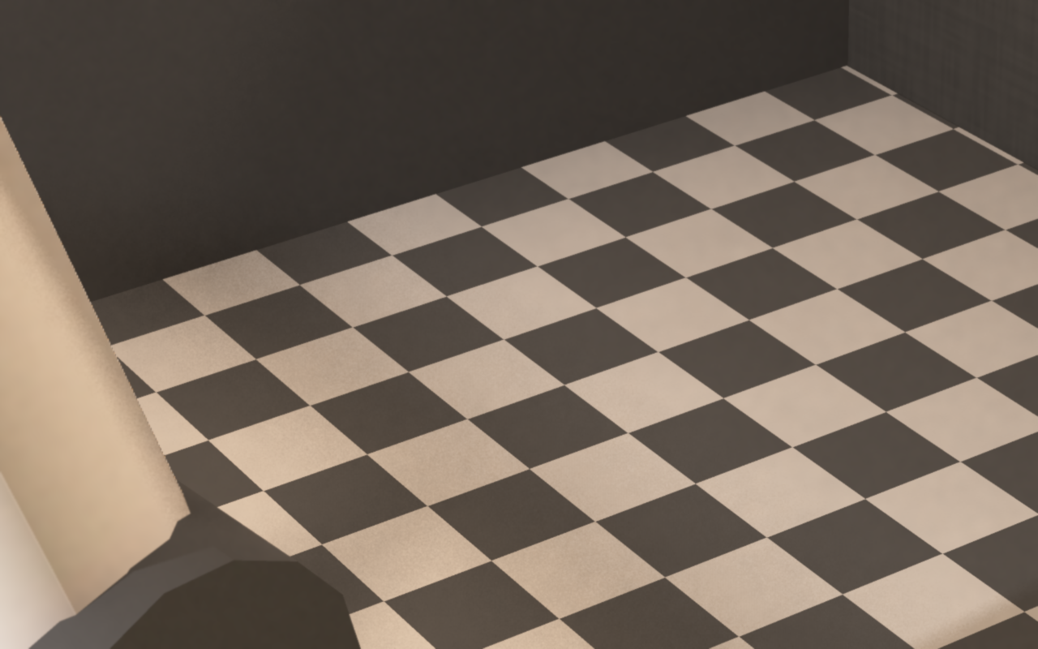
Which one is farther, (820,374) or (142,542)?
(820,374)

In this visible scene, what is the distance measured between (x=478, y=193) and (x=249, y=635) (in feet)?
2.305

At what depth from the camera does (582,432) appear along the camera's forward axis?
1.311 m

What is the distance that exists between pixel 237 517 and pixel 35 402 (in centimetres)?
50.1

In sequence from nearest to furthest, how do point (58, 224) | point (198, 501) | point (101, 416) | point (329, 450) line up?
point (101, 416) → point (198, 501) → point (329, 450) → point (58, 224)

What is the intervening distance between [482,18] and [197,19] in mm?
151

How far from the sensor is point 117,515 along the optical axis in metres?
0.798

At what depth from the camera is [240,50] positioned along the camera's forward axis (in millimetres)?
1415

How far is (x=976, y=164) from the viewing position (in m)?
1.516

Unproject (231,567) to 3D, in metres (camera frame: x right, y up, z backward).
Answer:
(-0.073, -0.062, -0.808)

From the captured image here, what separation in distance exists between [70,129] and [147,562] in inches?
23.70

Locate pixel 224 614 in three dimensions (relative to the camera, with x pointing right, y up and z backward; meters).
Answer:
(-0.076, -0.074, -0.812)

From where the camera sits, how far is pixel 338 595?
0.837 metres

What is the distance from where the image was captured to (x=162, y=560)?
2.653 ft

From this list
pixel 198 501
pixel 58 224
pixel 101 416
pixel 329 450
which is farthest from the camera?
pixel 58 224

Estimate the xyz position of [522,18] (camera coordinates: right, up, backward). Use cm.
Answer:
(0.2, 14.5, -149.3)

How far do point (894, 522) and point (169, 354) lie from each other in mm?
336

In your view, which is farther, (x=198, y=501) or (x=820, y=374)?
(x=820, y=374)

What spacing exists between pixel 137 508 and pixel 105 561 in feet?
0.052

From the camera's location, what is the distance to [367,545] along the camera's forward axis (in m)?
1.242

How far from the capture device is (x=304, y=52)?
4.704ft

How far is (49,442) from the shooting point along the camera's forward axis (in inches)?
30.46

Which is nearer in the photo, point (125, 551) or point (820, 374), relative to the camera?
point (125, 551)
